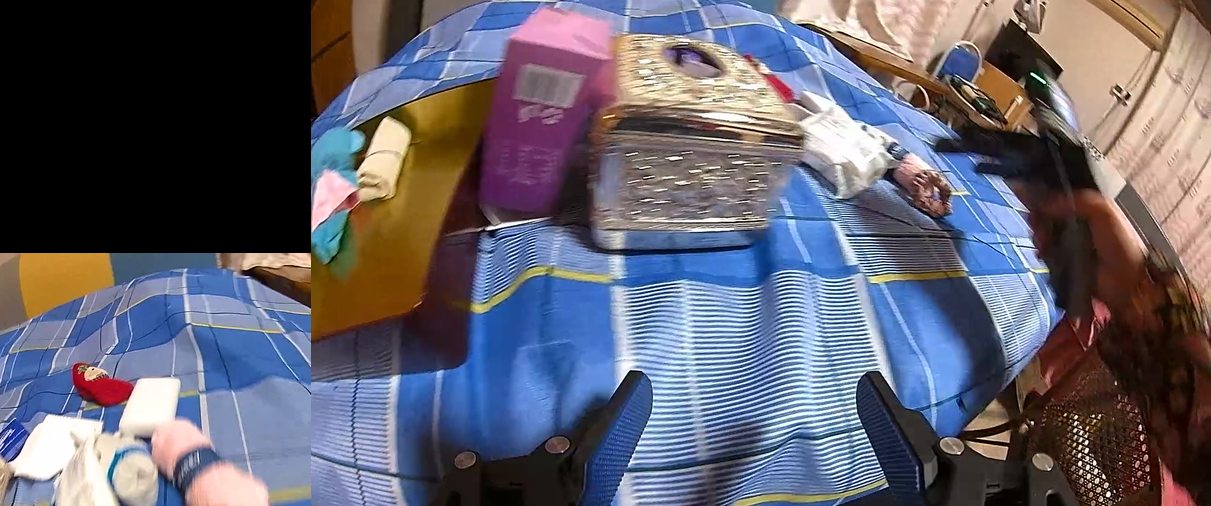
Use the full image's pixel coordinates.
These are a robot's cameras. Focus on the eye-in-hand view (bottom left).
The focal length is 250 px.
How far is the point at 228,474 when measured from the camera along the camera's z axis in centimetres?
17.2

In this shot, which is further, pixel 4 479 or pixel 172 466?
pixel 4 479

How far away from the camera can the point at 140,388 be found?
0.316m

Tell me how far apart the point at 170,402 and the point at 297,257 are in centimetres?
101.3

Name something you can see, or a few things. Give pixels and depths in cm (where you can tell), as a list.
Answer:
- rolled grey-white sock [131, 472]: 18.6 cm
- white block [151, 404]: 28.4 cm
- folded white cloth [49, 447]: 28.7 cm
- blue band [202, 464]
- white packet [86, 505]: 16.6 cm
- grey-yellow-blue chair [94, 260]: 86.3 cm

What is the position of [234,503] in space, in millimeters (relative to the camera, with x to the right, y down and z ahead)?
(53, 83, 149)

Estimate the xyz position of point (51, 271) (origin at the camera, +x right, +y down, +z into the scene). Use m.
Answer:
(-0.424, -0.449, 0.873)

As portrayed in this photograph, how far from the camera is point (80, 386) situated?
35.1 centimetres

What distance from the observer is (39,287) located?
0.893m

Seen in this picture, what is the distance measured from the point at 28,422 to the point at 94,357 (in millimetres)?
207

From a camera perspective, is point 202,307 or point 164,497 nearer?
point 164,497

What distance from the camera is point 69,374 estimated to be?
0.454 meters

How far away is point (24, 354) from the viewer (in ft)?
2.062

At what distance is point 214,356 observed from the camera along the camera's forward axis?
1.191 feet

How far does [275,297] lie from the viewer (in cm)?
59.6

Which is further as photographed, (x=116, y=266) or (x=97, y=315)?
(x=116, y=266)

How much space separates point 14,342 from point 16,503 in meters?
0.582

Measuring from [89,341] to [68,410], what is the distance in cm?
28.4
